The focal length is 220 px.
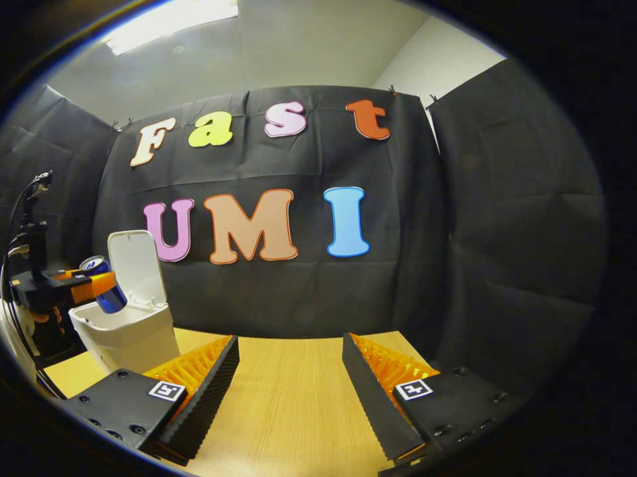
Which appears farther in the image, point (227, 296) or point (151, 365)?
point (227, 296)

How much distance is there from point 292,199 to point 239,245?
29.5 centimetres

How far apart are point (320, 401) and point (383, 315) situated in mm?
509

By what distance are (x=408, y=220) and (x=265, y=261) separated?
60.5 centimetres

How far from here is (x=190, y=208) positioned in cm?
83.0

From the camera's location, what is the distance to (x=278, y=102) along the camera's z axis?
89.9cm

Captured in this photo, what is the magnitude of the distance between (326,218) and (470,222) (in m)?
0.626

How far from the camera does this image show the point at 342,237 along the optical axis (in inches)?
32.72

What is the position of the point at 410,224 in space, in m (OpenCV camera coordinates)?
(0.380, -0.073, 0.846)

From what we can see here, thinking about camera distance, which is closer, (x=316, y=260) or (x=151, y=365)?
(x=151, y=365)

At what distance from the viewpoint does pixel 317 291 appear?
2.667 feet

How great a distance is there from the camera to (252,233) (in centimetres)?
82.6

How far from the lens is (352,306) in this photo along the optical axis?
810 mm

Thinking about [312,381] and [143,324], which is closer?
[143,324]

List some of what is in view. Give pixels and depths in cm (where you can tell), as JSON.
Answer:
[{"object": "tilted can", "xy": [113, 301]}, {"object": "wooden table", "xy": [285, 404], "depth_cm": 35.8}]

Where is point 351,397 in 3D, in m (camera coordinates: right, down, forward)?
(0.099, 0.422, 0.386)

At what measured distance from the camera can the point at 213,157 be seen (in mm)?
862

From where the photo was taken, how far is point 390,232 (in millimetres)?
838
